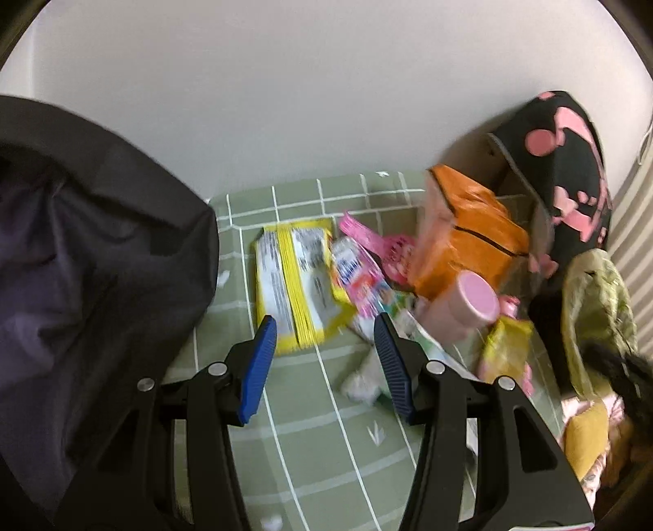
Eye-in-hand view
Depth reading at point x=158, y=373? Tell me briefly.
The camera sees point x=158, y=373 at a depth of 134 mm.
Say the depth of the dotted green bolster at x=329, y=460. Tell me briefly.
The camera can't see the dotted green bolster from here.
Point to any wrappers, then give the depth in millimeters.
x=302, y=281, 199 mm
